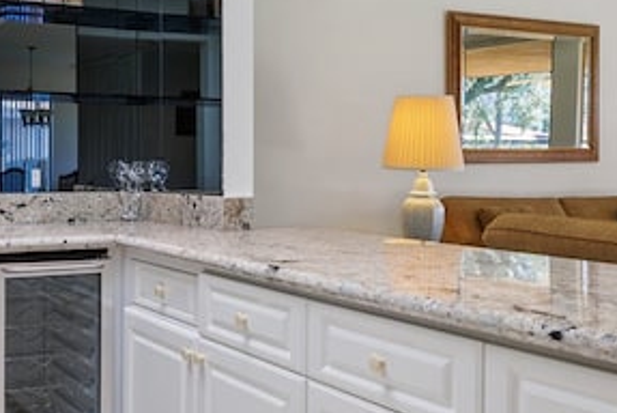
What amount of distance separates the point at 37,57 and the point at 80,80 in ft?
0.67

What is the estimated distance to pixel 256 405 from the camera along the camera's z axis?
6.54ft

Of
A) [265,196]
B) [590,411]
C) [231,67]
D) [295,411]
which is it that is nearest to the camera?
[590,411]

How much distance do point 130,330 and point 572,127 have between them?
3.46m

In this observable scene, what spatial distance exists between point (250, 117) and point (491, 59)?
2296 millimetres

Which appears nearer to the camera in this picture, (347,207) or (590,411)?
(590,411)

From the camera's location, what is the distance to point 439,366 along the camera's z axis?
4.98 feet

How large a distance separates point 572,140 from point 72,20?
10.4ft

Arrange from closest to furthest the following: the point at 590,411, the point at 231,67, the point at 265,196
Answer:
1. the point at 590,411
2. the point at 231,67
3. the point at 265,196

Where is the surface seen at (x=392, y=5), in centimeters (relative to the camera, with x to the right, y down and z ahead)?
(41, -102, 432)

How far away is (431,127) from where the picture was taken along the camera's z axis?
371cm

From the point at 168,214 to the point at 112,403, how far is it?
2.52 ft

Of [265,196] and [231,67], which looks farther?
[265,196]

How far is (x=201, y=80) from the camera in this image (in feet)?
9.98

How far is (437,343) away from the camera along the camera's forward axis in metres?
1.52

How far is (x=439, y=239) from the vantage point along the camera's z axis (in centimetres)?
400

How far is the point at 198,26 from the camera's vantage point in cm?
302

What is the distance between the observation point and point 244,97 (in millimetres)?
2910

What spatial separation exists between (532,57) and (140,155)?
261 centimetres

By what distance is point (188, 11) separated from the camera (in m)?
3.06

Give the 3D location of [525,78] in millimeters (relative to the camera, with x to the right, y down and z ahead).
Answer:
(1204, -728, 4942)

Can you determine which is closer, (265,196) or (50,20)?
(50,20)

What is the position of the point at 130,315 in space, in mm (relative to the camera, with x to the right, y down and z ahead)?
(-557, 338, 2581)
